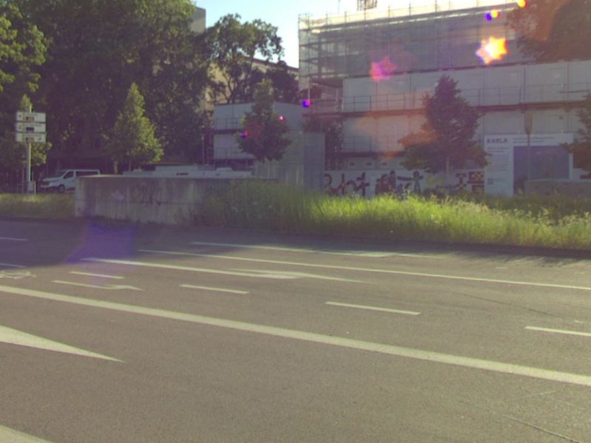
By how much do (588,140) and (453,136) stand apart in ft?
56.6

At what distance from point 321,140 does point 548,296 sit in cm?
3901

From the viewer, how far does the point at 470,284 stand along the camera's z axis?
373 inches

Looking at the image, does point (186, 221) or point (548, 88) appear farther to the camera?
point (548, 88)

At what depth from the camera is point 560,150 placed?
4677 cm

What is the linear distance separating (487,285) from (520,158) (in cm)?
4033

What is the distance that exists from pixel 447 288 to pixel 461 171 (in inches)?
1639

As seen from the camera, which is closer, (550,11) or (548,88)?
(548,88)

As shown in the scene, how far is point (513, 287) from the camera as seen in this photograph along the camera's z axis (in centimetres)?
923

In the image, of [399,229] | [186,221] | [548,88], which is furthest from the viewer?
[548,88]

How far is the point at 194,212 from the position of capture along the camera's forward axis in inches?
640

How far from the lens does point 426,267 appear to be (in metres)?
11.0

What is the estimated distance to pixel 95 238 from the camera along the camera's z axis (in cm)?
1504

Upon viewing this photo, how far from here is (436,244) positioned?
13.3 metres

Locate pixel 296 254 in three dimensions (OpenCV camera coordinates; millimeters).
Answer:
(-13, 525, 12358)

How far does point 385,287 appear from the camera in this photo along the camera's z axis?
913 centimetres

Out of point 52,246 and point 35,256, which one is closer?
point 35,256

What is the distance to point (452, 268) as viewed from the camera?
35.8 feet

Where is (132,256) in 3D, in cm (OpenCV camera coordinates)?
(-270, 58, 1199)

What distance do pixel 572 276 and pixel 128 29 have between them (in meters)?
71.3

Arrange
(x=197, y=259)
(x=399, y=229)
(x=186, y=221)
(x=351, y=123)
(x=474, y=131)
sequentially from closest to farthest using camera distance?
1. (x=197, y=259)
2. (x=399, y=229)
3. (x=186, y=221)
4. (x=474, y=131)
5. (x=351, y=123)

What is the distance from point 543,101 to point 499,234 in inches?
1509

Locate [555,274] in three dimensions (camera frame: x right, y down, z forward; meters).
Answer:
(3.26, 0.64, 10.33)
